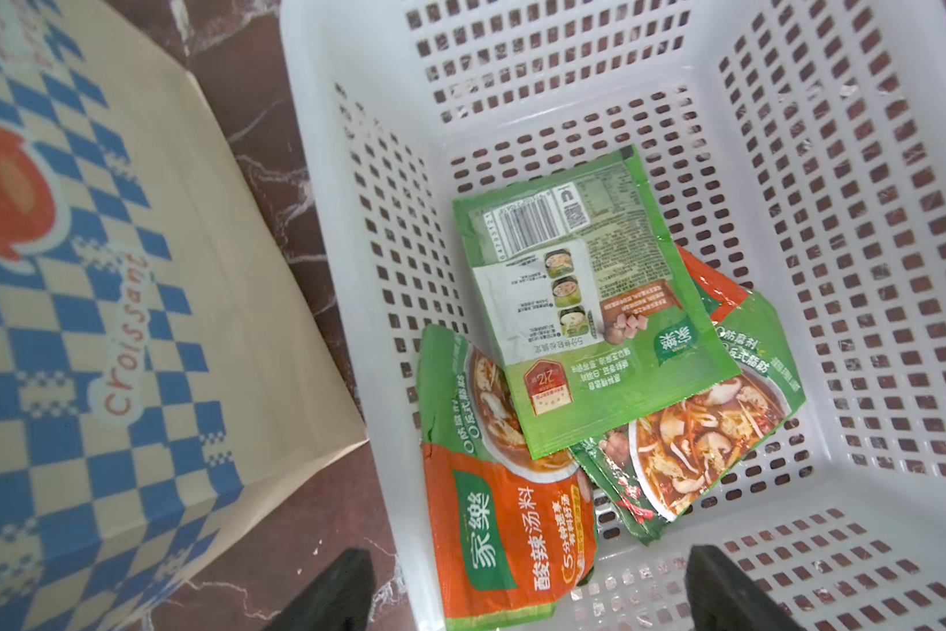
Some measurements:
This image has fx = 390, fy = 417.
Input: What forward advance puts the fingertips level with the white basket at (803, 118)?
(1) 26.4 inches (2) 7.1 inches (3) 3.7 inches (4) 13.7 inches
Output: 2
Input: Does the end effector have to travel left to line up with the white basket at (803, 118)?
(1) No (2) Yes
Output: 1
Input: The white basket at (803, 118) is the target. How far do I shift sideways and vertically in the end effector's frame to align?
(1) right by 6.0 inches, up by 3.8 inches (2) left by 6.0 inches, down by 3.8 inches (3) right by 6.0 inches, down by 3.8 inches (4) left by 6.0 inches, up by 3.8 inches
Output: 1
